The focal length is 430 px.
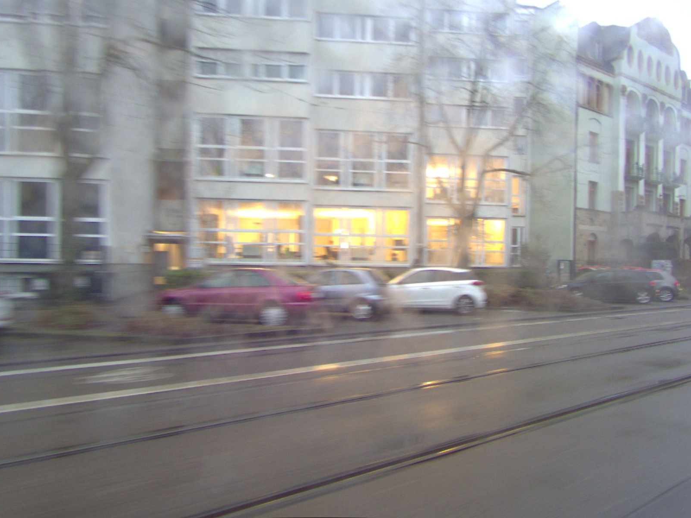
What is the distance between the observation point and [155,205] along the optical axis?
19.6 meters

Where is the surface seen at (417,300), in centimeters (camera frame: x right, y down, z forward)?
(230, 128, 1378)

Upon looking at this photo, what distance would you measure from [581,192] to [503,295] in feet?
66.1

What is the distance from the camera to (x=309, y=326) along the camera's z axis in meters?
9.18

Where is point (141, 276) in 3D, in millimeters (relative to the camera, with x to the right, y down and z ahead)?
(-8942, 721, 18137)

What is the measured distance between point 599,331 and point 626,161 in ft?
100

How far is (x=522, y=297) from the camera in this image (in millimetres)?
15590

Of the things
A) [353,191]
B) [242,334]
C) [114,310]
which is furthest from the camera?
[353,191]

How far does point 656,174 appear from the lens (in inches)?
1405

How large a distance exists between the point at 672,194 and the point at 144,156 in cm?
4215

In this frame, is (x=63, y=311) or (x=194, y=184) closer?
(x=63, y=311)

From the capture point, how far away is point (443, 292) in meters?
13.6

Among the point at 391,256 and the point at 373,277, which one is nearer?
the point at 373,277

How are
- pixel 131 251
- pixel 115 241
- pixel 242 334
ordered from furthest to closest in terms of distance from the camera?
1. pixel 131 251
2. pixel 115 241
3. pixel 242 334

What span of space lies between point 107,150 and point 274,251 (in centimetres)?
790

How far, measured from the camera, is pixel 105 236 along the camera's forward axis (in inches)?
590

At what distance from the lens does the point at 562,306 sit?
15.0m

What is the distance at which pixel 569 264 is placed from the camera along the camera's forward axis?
30.7 meters

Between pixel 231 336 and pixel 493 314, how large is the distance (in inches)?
313

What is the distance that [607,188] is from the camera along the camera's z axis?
109ft

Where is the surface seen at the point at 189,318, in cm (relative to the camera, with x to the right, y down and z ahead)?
(-335, 123, 893)

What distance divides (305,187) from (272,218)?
2099 millimetres

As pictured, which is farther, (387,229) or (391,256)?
(387,229)
